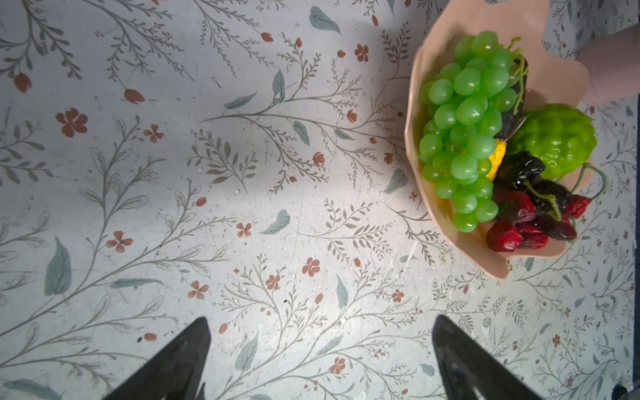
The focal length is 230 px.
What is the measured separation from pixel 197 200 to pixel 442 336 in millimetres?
175

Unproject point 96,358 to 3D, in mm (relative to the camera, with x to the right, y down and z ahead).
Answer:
(-154, 102, 156)

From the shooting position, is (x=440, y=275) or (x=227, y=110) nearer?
(x=227, y=110)

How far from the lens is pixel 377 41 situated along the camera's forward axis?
230 millimetres

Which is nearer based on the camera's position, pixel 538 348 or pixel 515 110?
pixel 515 110

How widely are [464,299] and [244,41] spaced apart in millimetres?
348

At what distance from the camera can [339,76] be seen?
8.52 inches

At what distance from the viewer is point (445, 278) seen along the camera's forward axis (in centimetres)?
26.6

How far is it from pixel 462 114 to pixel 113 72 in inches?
9.97

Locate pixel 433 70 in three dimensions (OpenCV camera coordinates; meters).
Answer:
(0.107, -0.114, 0.214)

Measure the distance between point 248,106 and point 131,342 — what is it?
0.610ft

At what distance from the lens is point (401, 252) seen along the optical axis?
0.244 m

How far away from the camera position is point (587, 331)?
0.374 meters

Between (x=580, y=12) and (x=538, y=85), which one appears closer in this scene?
(x=538, y=85)

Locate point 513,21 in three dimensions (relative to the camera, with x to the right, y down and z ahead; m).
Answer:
(0.191, -0.165, 0.224)

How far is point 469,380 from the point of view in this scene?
0.239 feet

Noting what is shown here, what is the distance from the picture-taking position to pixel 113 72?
0.157 meters

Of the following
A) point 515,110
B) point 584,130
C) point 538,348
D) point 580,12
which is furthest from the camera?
point 580,12

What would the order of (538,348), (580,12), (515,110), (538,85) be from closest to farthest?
1. (515,110)
2. (538,85)
3. (538,348)
4. (580,12)

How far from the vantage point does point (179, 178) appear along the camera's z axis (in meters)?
0.172

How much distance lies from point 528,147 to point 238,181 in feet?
0.899

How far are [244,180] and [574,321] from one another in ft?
1.761

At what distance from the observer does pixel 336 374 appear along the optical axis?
21.9cm
